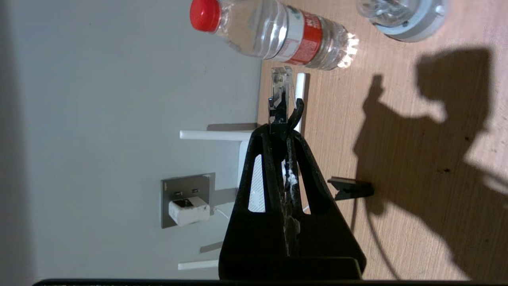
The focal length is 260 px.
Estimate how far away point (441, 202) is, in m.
0.290
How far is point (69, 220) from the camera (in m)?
0.376
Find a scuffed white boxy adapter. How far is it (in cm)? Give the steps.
Position in the image: (187, 209)
Edge pixels: (169, 214), (209, 206)
Span in the image = √((209 - 169)² + (214 - 206)²) = 41 px
Physical span ≈ 7.2 cm
Depth = focal length × physical span / span in the image = 260 × 7.2 / 41 = 45.7 cm
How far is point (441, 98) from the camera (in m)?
0.284
